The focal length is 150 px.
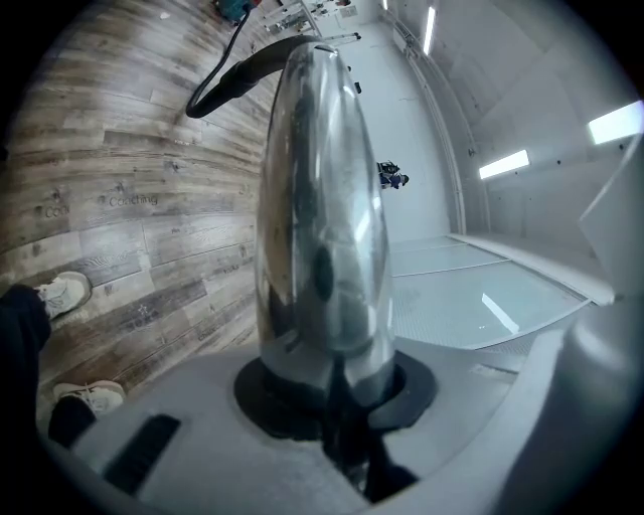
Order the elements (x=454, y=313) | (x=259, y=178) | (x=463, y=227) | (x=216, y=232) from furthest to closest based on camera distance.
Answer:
(x=463, y=227), (x=259, y=178), (x=454, y=313), (x=216, y=232)

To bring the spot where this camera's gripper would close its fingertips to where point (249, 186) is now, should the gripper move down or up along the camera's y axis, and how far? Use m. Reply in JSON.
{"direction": "up", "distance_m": 0.527}

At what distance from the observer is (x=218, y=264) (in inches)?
27.55

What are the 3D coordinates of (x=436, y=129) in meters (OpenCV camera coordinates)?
(2.780, -3.228, 2.749)

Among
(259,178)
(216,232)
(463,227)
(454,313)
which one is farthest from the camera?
(463,227)

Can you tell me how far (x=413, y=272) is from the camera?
1653 mm

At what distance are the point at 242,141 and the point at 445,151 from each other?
13.614 ft

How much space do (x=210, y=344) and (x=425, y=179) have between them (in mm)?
4600

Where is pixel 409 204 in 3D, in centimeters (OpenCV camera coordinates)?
(203.2, -125.5, 347.1)

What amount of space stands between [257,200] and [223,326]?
0.837m

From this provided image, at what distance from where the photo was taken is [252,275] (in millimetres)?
907

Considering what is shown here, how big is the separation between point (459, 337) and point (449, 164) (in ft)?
12.766

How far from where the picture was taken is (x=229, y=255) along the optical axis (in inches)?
30.37

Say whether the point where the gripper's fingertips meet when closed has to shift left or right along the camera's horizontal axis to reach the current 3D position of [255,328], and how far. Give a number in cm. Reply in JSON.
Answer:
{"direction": "left", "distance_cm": 46.5}

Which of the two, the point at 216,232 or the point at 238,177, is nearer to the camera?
the point at 216,232

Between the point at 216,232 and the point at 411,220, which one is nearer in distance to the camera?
the point at 216,232

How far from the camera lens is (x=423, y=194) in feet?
10.855

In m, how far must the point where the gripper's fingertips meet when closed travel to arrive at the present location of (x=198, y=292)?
0.771

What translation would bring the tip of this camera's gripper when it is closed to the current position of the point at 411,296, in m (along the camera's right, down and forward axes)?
(0.704, 0.303, 1.082)

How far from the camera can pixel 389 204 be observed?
3.610 m

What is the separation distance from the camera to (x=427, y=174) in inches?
124.39

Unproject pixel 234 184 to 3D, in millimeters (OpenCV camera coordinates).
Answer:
(-585, -444, 830)

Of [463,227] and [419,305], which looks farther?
[463,227]

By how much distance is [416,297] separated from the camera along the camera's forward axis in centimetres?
116.0

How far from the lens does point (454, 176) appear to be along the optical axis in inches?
103.62

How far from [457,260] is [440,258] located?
9.99 inches

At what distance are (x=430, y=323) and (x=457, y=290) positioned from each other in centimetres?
52.8
